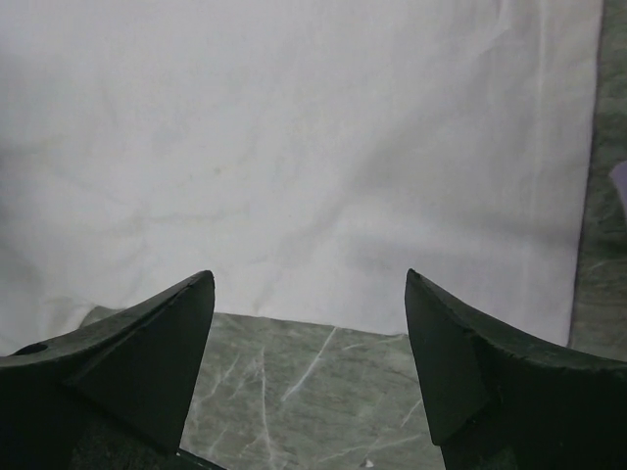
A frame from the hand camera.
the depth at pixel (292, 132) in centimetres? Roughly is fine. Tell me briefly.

Close to 24 centimeters.

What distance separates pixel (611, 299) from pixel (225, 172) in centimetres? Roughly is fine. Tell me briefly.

Looks like 24 centimeters.

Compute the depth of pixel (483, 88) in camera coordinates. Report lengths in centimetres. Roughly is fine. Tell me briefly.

20 centimeters.

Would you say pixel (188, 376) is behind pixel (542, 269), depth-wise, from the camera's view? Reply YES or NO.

NO

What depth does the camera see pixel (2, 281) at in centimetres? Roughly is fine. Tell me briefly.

I'd say 38 centimeters.

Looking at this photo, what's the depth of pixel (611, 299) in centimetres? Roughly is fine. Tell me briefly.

The camera is 21 centimeters from pixel (611, 299).

